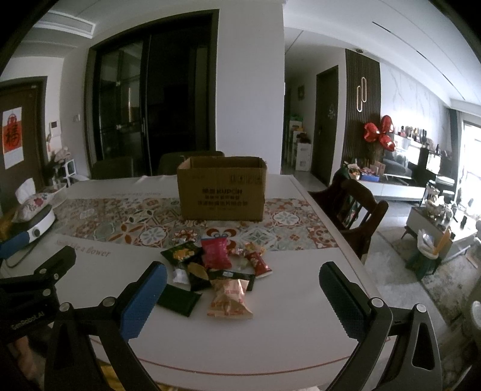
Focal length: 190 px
the floral tile-patterned table runner located at (291, 224) range from camera = 500 millimetres
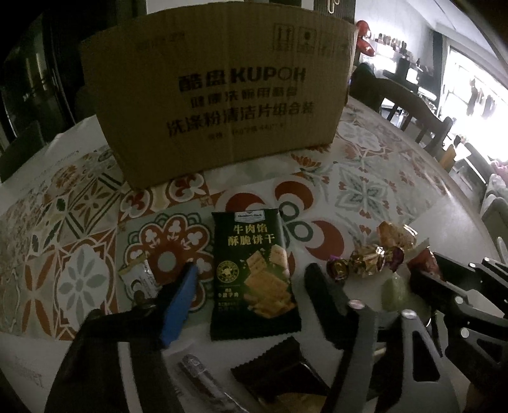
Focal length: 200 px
the brown cardboard box located at (194, 88) range from camera = 112 millimetres
